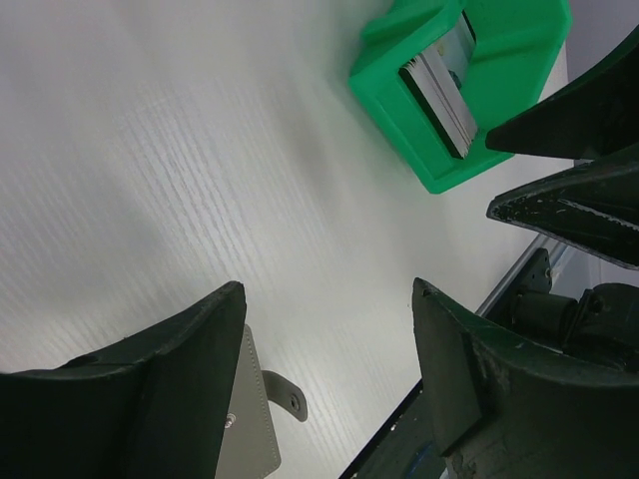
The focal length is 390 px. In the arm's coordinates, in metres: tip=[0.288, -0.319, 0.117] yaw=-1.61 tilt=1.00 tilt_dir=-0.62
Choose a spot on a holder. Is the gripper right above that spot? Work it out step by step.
Holder: at (251, 420)
Where the gripper would land: (215, 261)
Error right in the image ≈ 0.012 m
Error up in the image ≈ -0.094 m
Image right, in the arm's axes = (cos(yaw), sin(yaw)) = (cos(-1.61), sin(-1.61)) = (-0.039, -0.999)
Image up, in the arm's axes = (-sin(yaw), cos(yaw)) = (0.999, -0.039)
Move = error right * image right + error up * image up = 0.012 * (-0.039, -0.999) + (-0.094) * (0.999, -0.039) = (-0.094, -0.008) m
New position = tip + move = (0.288, -0.319) + (-0.094, -0.008) = (0.194, -0.327) m
Distance to move = sqrt((-0.094)^2 + (-0.008)^2) = 0.094 m
Lined up (within 0.02 m)? 0.094 >= 0.02, so no
